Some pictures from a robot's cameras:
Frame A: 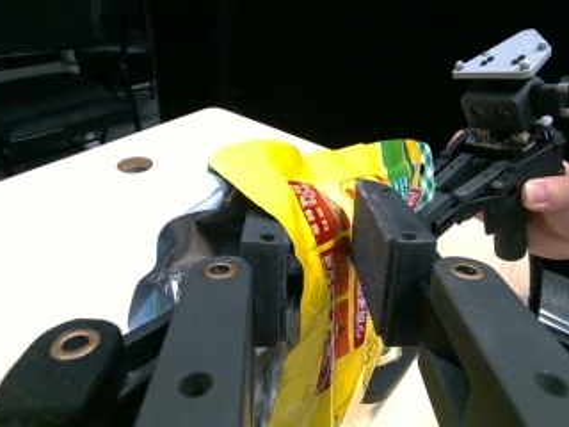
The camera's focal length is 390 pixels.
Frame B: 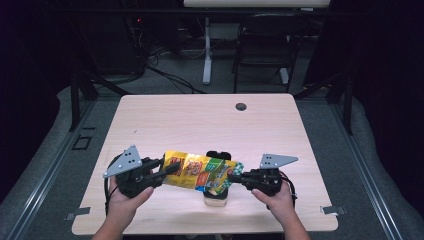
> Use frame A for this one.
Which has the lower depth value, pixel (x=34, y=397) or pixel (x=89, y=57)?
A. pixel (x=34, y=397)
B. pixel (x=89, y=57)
A
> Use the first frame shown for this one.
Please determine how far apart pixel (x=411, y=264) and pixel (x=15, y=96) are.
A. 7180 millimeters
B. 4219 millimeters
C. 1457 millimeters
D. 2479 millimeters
C
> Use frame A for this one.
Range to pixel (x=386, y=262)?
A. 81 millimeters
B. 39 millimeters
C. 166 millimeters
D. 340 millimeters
A
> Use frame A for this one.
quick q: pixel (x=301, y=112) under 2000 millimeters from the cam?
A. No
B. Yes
B
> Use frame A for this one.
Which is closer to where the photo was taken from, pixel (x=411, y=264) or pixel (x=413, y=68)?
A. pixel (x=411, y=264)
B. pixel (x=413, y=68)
A
